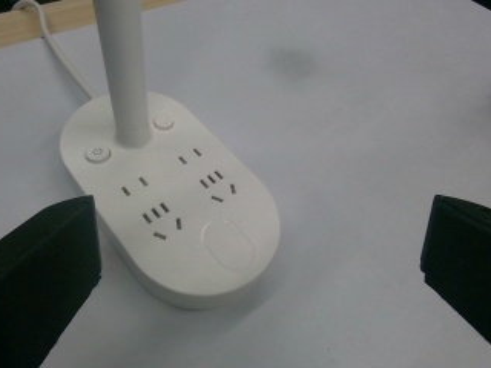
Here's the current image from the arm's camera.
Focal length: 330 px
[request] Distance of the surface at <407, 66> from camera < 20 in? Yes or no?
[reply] Yes.
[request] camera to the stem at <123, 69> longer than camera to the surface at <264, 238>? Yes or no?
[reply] No.
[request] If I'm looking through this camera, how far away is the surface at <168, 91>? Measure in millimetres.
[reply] 310 mm.
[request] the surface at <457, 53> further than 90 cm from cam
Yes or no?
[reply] No.
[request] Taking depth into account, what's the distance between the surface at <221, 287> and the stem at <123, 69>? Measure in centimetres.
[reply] 13.1 cm.
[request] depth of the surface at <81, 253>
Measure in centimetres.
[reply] 7.7 cm.
